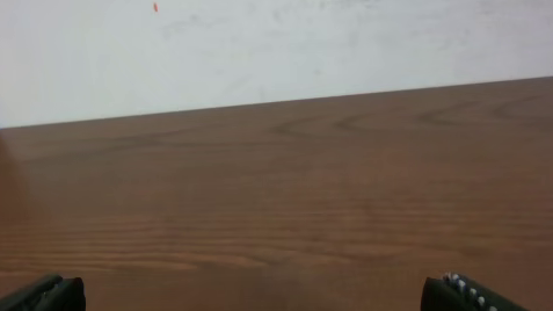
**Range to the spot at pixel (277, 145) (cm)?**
49.8 centimetres from the camera.

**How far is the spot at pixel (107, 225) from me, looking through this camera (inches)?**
Its depth is about 15.2 inches.

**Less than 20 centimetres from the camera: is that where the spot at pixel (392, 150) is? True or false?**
false

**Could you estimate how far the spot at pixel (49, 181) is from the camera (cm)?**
Around 47.6 centimetres.

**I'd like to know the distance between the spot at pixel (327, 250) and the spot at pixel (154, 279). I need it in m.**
approx 0.152 metres

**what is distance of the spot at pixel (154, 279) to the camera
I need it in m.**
Approximately 0.317 metres.

